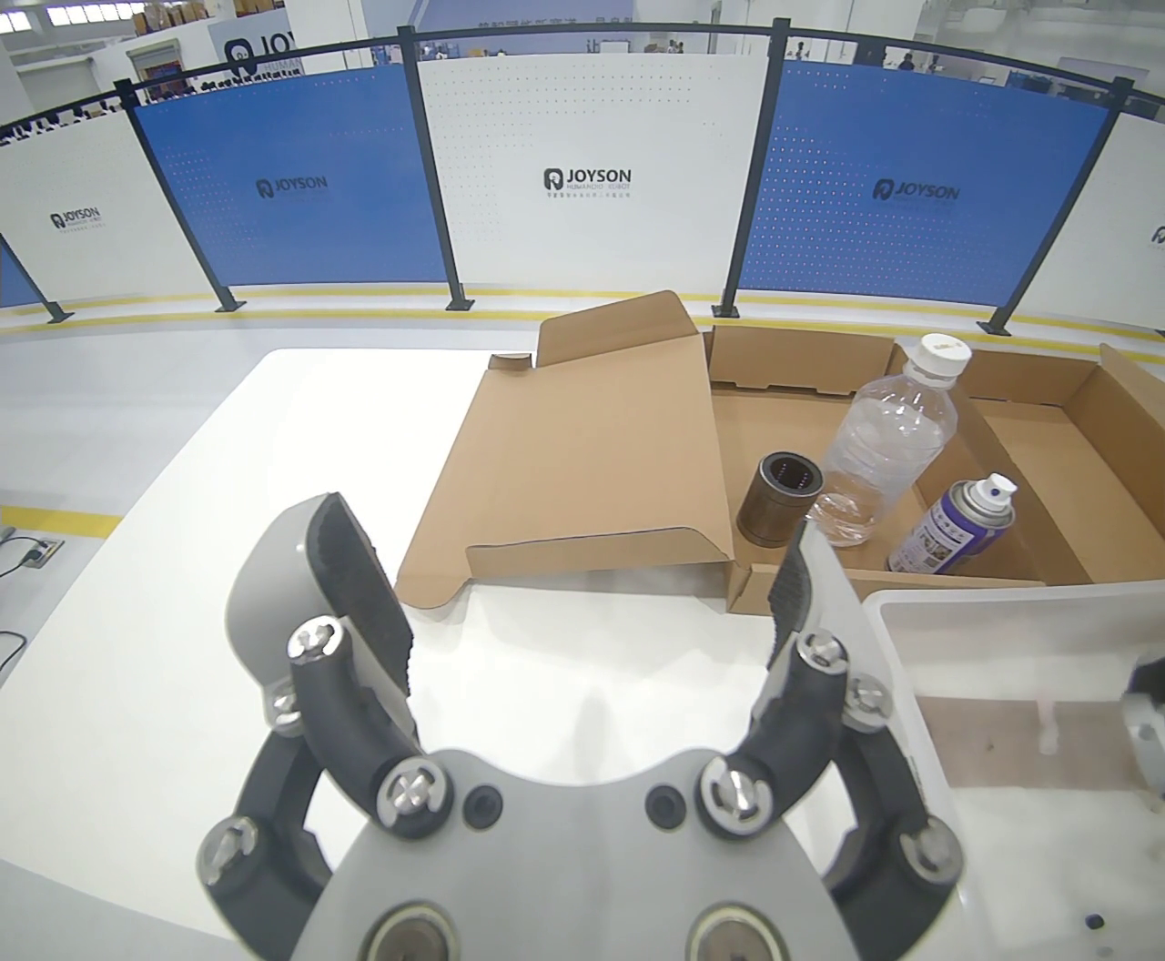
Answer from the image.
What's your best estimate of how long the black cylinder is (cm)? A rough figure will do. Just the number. 8
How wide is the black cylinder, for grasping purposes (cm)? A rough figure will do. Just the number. 5
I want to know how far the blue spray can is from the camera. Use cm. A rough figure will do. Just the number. 29
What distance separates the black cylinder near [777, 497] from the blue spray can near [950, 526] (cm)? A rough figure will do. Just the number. 12
